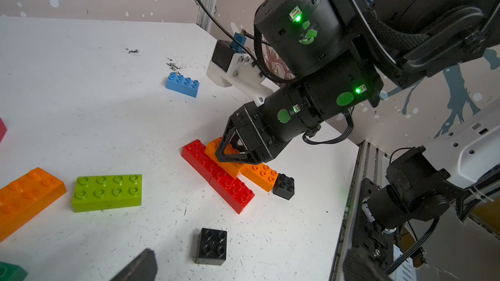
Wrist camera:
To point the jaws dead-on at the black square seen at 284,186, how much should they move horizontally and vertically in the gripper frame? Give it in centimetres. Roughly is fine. right by 6, then down by 12
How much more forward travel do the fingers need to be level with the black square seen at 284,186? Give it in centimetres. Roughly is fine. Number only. 20
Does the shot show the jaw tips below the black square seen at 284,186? yes
